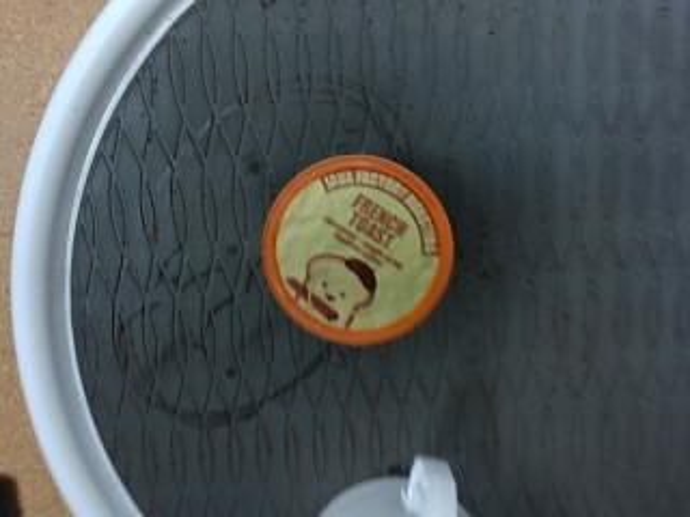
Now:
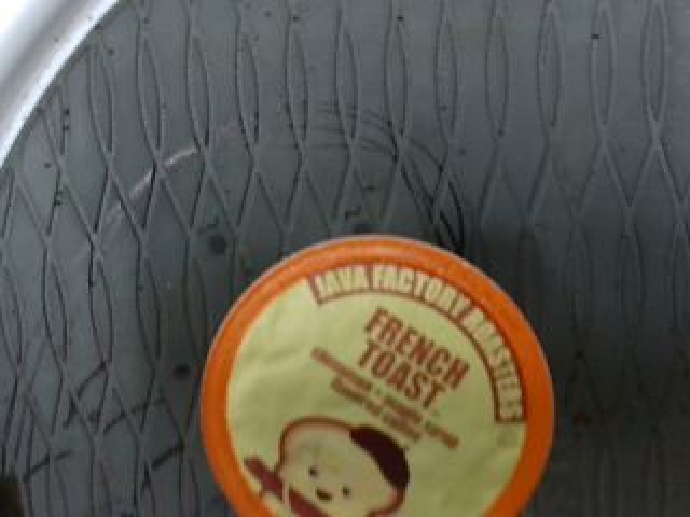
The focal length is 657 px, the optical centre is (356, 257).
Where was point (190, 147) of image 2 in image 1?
[236, 103]
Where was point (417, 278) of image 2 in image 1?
[380, 178]
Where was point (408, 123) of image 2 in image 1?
[376, 88]
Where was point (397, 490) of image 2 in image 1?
[370, 292]
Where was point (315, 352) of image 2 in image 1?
[325, 218]
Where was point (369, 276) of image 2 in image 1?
[354, 177]
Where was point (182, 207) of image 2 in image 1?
[231, 143]
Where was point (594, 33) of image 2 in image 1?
[490, 31]
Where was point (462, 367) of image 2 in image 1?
[404, 225]
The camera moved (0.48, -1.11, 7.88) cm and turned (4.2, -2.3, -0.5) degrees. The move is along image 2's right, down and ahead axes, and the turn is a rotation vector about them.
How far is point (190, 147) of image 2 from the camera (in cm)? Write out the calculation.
In image 1: (236, 103)
Lens distortion: small
Corrected for the turn = (236, 103) rotated by (-4.2, 2.3, 0.5) degrees = (266, 153)
Parallax in x = 266 - 190 = 76 px
Pixels from centre = 266 - 356 = -90 px
Depth = (focal length * move right - pixels from centre * move ahead) / parallax = (657 * 0.48 - (-90) * 7.88) / 76 = (315.36 - (-709.2)) / 76 = 1024.56 / 76 = 13.5 cm
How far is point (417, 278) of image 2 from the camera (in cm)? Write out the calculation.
In image 1: (380, 178)
Lens distortion: small
Corrected for the turn = (380, 178) rotated by (-4.2, 2.3, 0.5) degrees = (407, 227)
Parallax in y = 227 - 278 = -51 px
Pixels from centre = 227 - 257 = -30 px
Depth = (focal length * move down - pixels from centre * move ahead) / parallax = (657 * (-1.11) - (-30) * 7.88) / (-51) = (-729.27 - (-236.4)) / (-51) = -492.87 / (-51) = 9.7 cm
